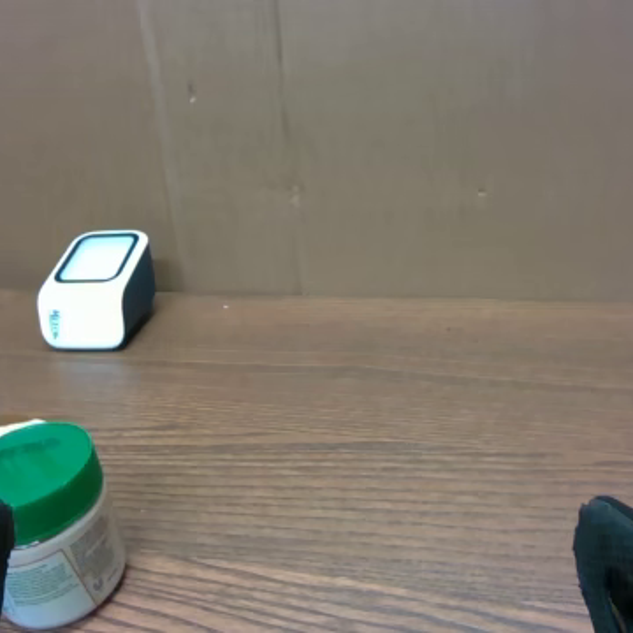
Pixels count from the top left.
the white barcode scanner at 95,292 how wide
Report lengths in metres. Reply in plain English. I'd say 0.111 meters.
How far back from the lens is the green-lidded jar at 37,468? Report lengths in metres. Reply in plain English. About 0.274 meters from the camera.
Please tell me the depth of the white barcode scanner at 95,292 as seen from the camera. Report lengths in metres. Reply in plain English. About 0.549 meters.
